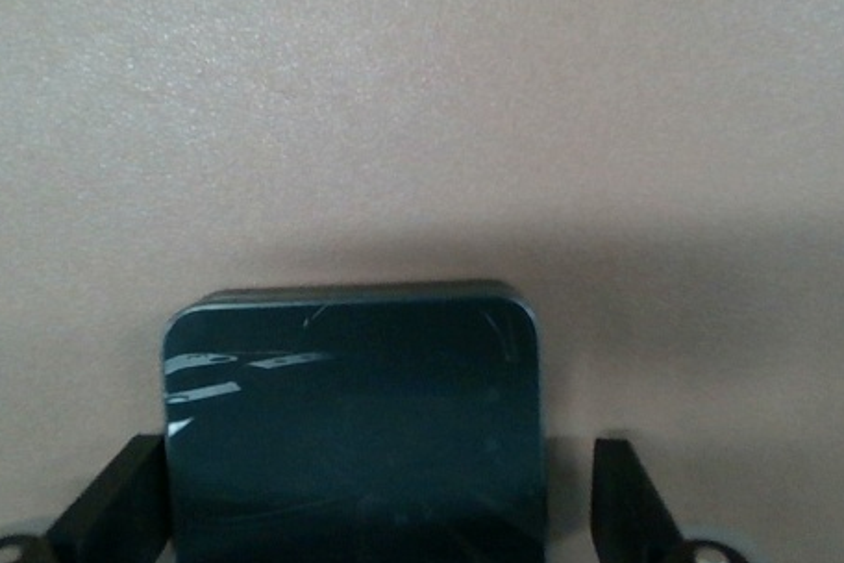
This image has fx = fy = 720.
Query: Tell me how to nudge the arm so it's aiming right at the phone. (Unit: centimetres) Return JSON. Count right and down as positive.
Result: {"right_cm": -0.5, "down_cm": -1.8}
